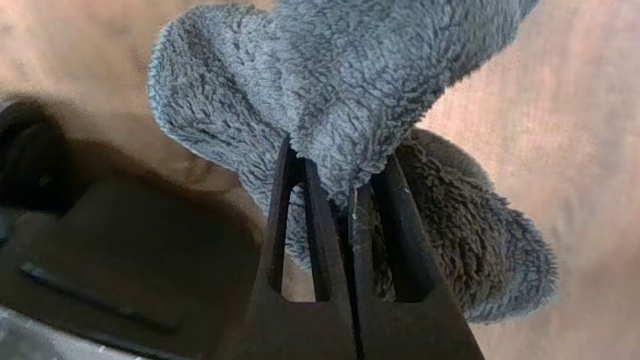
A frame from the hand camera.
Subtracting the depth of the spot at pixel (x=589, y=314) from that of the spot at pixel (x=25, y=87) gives -187 millimetres.
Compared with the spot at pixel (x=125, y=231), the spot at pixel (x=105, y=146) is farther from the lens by 82 millimetres.
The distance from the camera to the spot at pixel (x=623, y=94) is 460 millimetres.
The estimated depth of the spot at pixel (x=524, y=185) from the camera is 537 millimetres.
